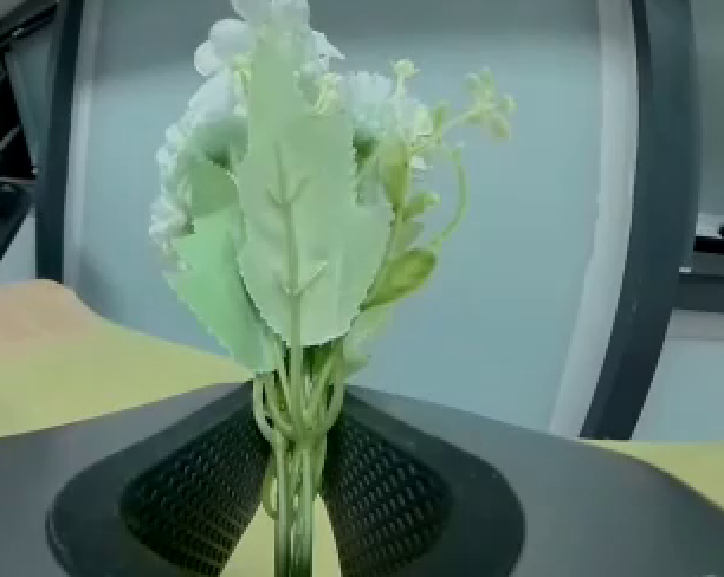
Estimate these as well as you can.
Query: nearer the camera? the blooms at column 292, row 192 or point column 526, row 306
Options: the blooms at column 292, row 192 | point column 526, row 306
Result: the blooms at column 292, row 192
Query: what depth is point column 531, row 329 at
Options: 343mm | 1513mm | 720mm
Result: 720mm
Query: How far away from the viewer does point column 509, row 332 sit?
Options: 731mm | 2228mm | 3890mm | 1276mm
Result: 731mm
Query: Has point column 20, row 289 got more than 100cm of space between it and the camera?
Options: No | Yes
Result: No
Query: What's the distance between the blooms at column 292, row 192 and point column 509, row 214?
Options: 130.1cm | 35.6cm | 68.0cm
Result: 68.0cm
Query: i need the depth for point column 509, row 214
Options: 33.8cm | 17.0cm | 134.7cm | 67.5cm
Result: 67.5cm
